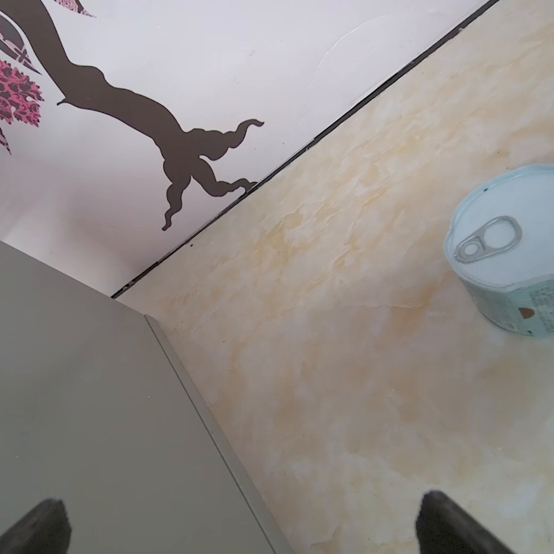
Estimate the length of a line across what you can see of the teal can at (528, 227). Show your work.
Real span ≈ 9.3 cm
Endpoints: (521, 168), (541, 337)
Apparent span = sqrt((541 - 521)^2 + (337 - 168)^2) = 170 px
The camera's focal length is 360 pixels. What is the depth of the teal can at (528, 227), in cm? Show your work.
Depth = focal length * real span / apparent span = 360 * 9.3 / 170 = 19.7 cm
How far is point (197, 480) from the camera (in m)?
0.283
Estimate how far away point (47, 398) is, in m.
0.252
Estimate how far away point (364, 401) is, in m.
0.285
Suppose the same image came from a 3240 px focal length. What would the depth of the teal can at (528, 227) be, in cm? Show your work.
Depth = focal length * real span / apparent span = 3240 * 9.3 / 170 = 177.2 cm
